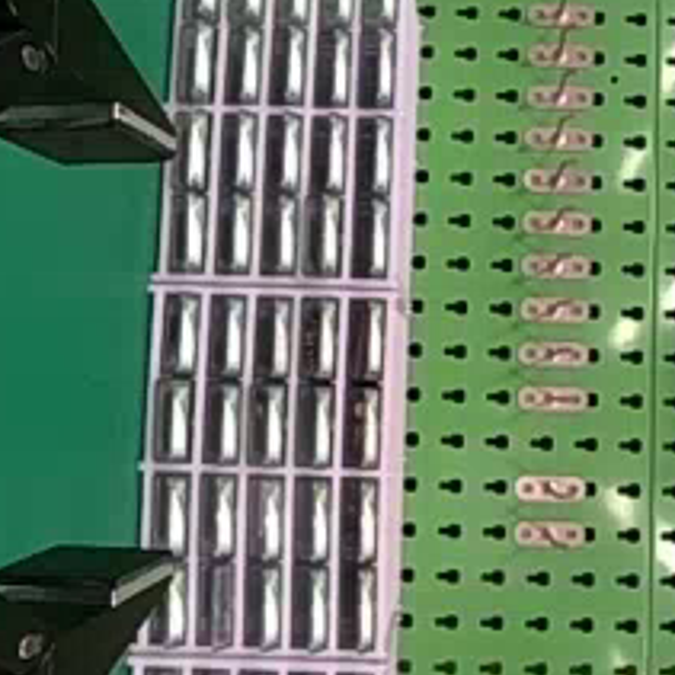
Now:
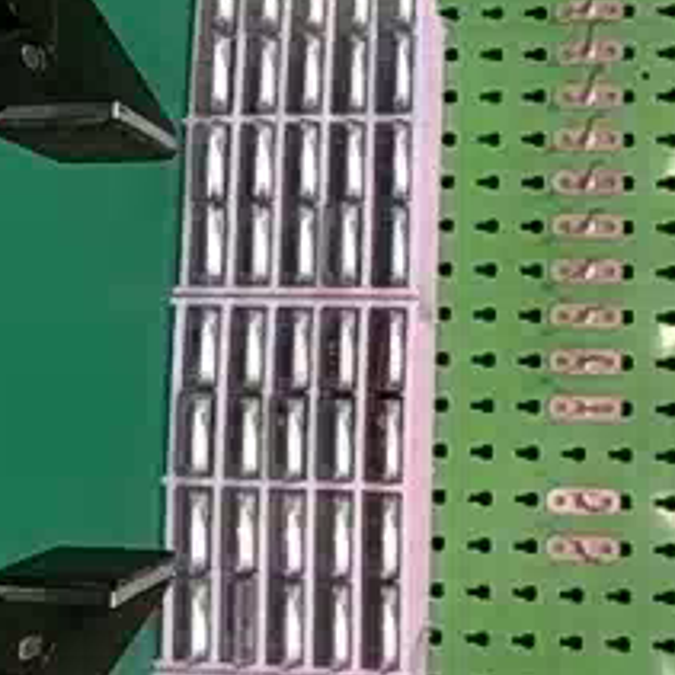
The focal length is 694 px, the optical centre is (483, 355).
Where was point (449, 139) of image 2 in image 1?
[423, 134]
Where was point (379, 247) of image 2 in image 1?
[359, 239]
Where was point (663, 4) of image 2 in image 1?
[632, 13]
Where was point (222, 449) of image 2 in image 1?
[200, 435]
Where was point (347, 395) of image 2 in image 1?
[326, 383]
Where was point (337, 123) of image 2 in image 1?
[320, 116]
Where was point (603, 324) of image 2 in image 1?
[571, 318]
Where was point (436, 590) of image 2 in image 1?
[407, 575]
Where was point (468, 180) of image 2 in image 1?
[442, 176]
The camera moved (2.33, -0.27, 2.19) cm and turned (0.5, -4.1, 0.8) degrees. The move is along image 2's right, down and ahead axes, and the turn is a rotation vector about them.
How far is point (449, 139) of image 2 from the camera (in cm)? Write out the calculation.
Match in image 1: (423, 134)
Lens distortion: small
With the camera's turn undone = (423, 134) rotated by (-0.5, 4.1, -0.8) degrees = (470, 142)
Shift in x = 470 − 449 = 21 px
Pixels from centre = 470 − 483 = -13 px
Depth = (focal length × move right − pixels from centre × move ahead) ÷ shift = (694 × 2.33 − (-13) × 2.19) ÷ 21 = (1617.02 − (-28.47)) ÷ 21 = 1645.49 ÷ 21 = 78.4 cm
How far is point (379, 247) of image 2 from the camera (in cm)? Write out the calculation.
Match in image 1: (359, 239)
Lens distortion: small
With the camera's turn undone = (359, 239) rotated by (-0.5, 4.1, -0.8) degrees = (408, 248)
Shift in x = 408 − 379 = 29 px
Pixels from centre = 408 − 483 = -75 px
Depth = (focal length × move right − pixels from centre × move ahead) ÷ shift = (694 × 2.33 − (-75) × 2.19) ÷ 29 = (1617.02 − (-164.25)) ÷ 29 = 1781.27 ÷ 29 = 61.4 cm
